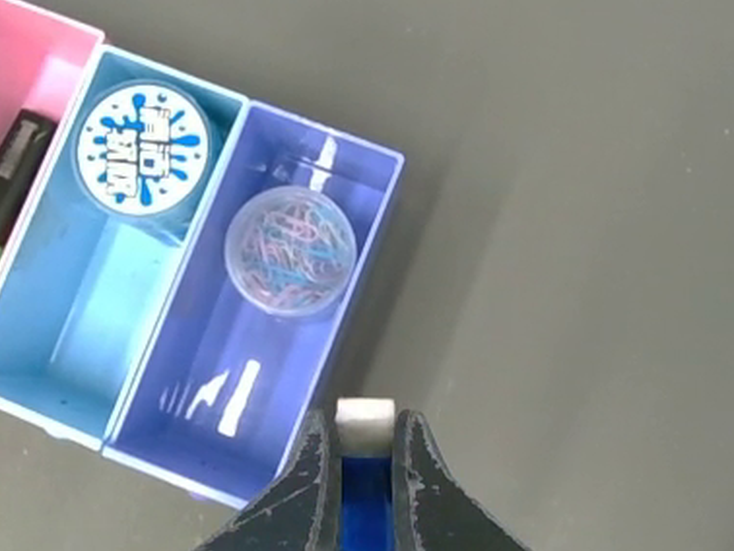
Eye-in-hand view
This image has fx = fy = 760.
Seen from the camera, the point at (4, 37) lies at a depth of 39.7 centimetres.
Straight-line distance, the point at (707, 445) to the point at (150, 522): 29.0 centimetres.
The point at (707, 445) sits 37.5 centimetres from the camera.
